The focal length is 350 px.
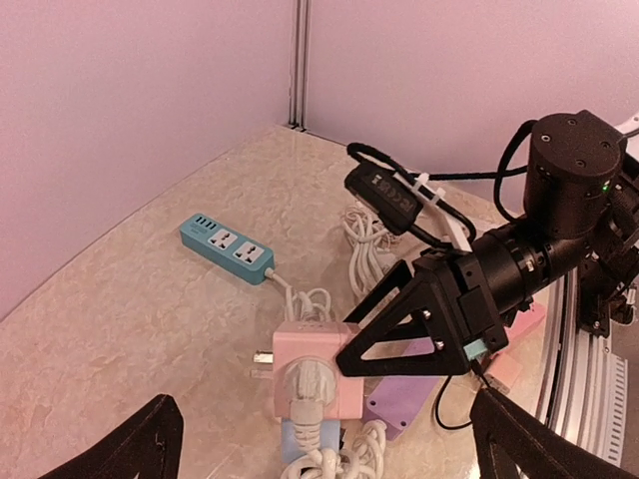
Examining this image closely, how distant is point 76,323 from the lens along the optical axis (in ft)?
1.334

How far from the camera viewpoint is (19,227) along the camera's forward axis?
0.385 meters

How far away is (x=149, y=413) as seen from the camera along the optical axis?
7.8cm

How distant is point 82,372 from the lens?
357 millimetres

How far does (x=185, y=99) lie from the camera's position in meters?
0.581

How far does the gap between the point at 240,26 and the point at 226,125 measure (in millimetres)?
214

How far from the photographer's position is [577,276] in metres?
0.532

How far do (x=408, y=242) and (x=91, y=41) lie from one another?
58.8cm

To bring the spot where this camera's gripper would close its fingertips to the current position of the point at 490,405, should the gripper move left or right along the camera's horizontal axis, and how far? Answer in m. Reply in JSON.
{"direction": "right", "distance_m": 0.045}

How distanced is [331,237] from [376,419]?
0.326 metres

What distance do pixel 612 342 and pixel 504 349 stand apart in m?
0.233

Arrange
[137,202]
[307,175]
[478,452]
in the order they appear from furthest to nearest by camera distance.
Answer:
[307,175] → [137,202] → [478,452]

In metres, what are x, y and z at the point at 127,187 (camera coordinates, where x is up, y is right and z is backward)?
(0.093, -0.338, -0.550)

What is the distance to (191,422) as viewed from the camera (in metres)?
0.338

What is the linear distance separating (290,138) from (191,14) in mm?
379

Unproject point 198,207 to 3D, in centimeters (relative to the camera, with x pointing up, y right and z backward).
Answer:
(5.9, -21.8, -60.4)

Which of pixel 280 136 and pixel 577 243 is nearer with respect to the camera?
pixel 577 243

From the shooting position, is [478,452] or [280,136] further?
[280,136]

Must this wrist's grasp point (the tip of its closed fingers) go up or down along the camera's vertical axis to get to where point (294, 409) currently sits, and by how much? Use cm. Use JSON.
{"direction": "down", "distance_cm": 4.6}

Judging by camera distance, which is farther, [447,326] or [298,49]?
[298,49]

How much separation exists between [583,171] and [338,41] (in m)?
0.731

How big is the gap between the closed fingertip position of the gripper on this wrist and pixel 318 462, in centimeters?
12.0

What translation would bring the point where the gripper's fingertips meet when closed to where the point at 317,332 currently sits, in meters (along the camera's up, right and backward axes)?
(-0.008, -0.004, -0.126)

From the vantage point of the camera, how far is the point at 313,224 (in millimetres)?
589

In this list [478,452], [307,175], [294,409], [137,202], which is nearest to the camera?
[478,452]

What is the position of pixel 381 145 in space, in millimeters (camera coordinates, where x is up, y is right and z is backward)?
(233, 150, -837)

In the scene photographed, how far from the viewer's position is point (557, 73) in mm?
505
